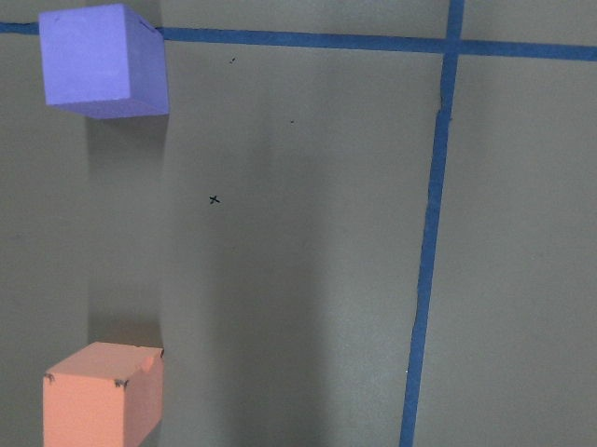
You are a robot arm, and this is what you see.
### How far is the surface at (17, 123) from me, looking through this camera? Measure in cm.
34.8 cm

### Can you estimate how far the surface at (79, 60) is from the surface at (450, 386)? Measure in cm.
34.5 cm

### depth from camera for the surface at (450, 386)
Measure in cm.
32.5 cm

### Camera distance of the surface at (409, 303)? Measure in cm.
32.3 cm

### Which has the larger distance to the camera, the surface at (189, 380) or the surface at (79, 60)?
the surface at (189, 380)

